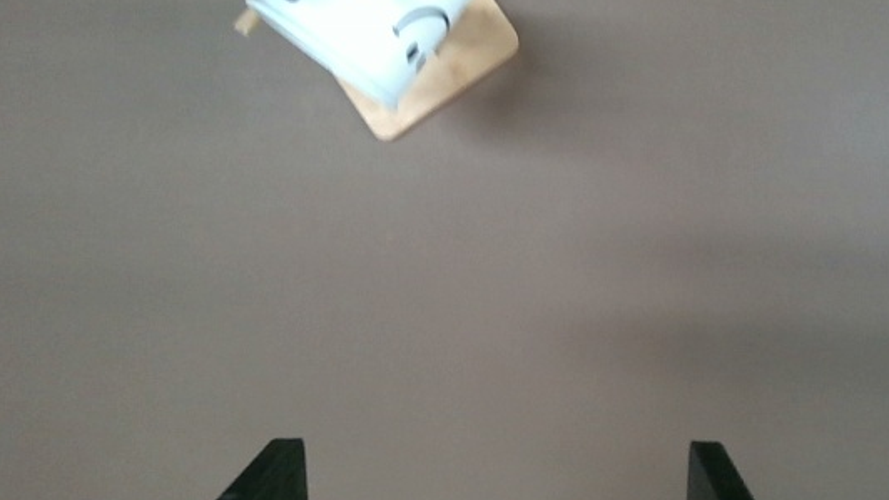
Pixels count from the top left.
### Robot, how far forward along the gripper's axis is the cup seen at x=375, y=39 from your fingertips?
Approximately 0.169 meters.

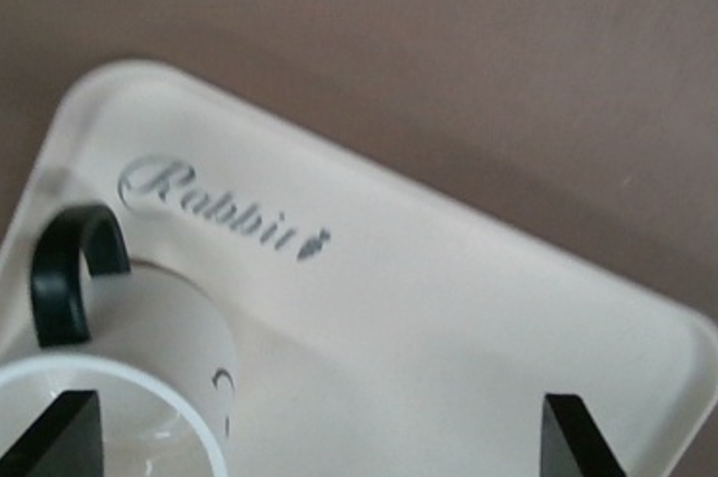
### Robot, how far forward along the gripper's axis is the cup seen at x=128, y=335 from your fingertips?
Approximately 0.080 meters.

